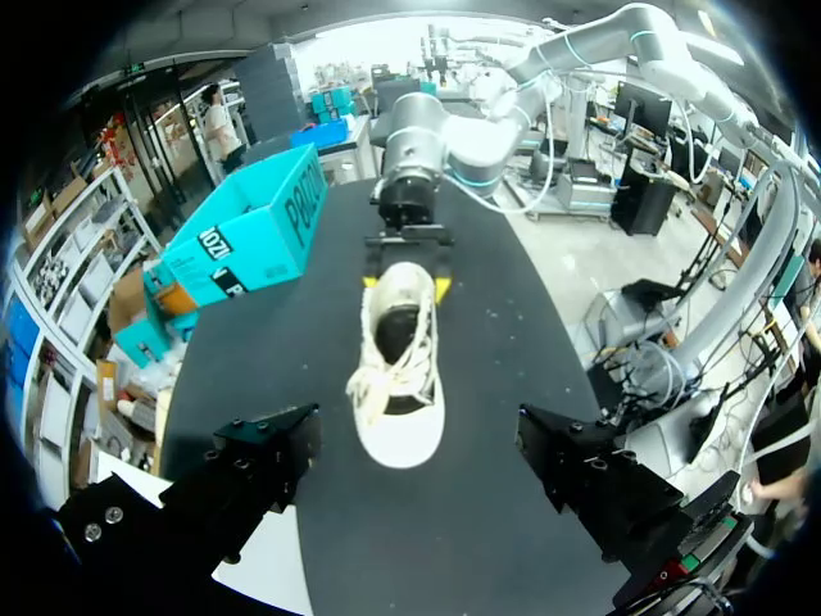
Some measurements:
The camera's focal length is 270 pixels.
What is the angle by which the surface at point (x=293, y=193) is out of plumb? 0 degrees
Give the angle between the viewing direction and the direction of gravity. 40 degrees
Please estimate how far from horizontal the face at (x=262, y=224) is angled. 89 degrees
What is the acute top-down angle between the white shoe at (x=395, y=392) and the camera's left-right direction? 86 degrees
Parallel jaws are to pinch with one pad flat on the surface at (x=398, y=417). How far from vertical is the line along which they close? 24 degrees
